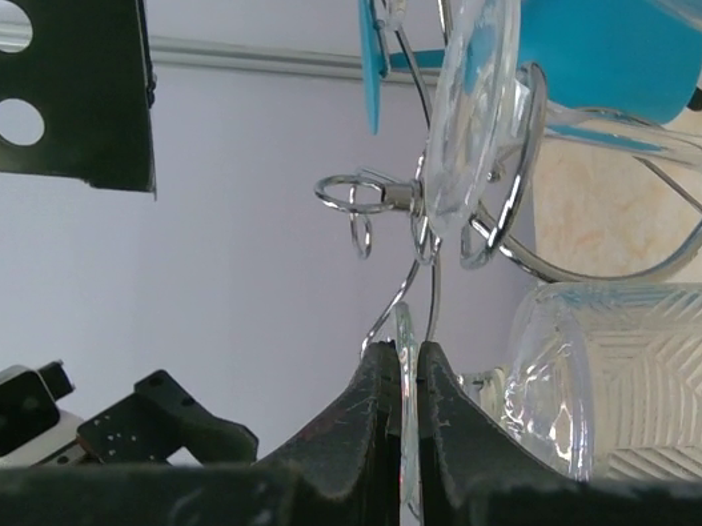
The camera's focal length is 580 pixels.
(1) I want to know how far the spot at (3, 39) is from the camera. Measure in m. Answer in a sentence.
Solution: In camera coordinates, the spot at (3, 39) has a depth of 0.282 meters.
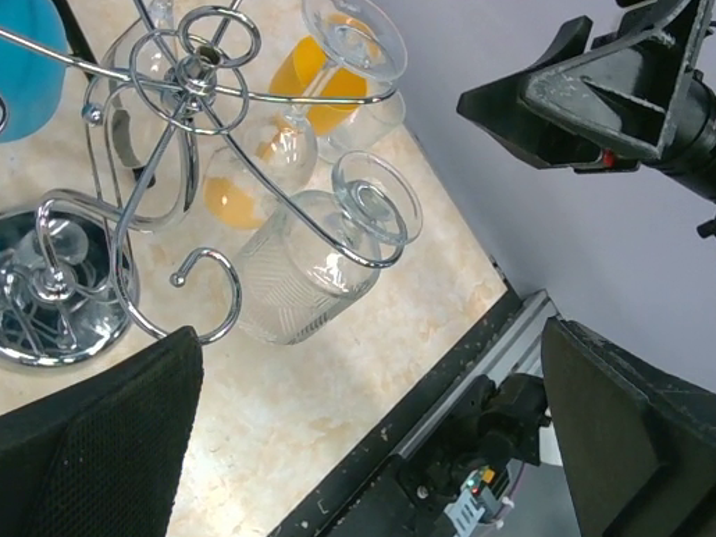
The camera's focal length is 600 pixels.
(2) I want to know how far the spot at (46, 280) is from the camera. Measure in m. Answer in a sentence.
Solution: In camera coordinates, the spot at (46, 280) has a depth of 0.498 meters.
